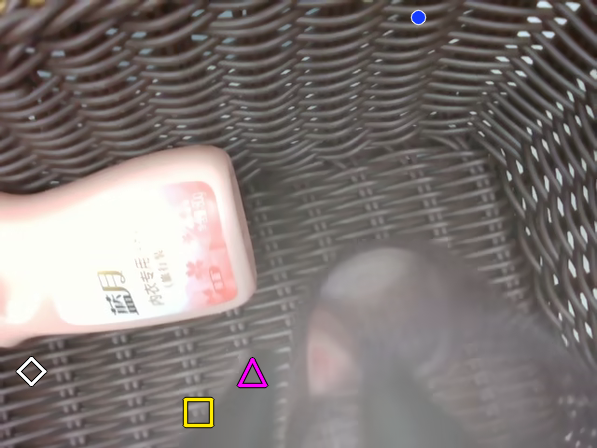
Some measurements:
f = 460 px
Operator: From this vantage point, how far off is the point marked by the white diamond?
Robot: It's 20.5 cm away.
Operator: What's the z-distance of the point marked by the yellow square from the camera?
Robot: Depth: 20.5 cm.
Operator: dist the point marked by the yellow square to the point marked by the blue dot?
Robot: My estimate is 18.3 cm.
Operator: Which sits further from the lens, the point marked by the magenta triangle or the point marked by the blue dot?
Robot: The point marked by the blue dot is farther.
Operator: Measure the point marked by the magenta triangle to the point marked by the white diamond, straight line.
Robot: Straight line: 15.6 cm.
